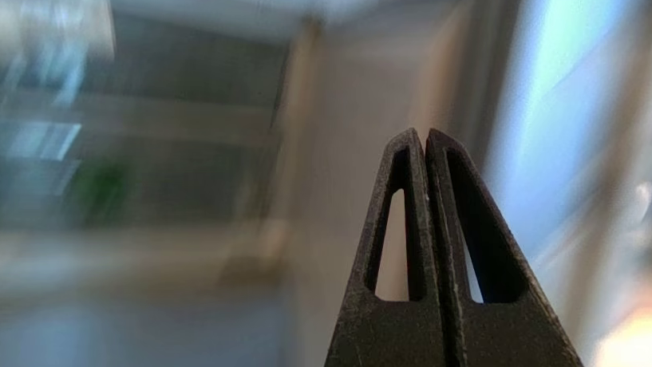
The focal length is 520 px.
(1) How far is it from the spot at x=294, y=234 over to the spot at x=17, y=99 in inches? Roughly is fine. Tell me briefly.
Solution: Roughly 15 in in a straight line.
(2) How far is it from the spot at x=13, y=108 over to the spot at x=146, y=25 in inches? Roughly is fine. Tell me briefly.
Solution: Roughly 7 in in a straight line.
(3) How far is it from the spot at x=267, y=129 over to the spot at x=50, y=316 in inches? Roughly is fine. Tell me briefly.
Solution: Roughly 14 in in a straight line.
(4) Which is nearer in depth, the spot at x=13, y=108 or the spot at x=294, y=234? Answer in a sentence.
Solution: The spot at x=13, y=108 is nearer.
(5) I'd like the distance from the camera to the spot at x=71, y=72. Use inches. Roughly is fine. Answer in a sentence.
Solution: The camera is 25 in from the spot at x=71, y=72.
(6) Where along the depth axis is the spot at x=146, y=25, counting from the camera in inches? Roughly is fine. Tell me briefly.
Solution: Depth: 26 in.
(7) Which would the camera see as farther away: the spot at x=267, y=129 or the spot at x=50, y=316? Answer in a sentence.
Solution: That's the spot at x=267, y=129.
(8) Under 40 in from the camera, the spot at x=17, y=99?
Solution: yes
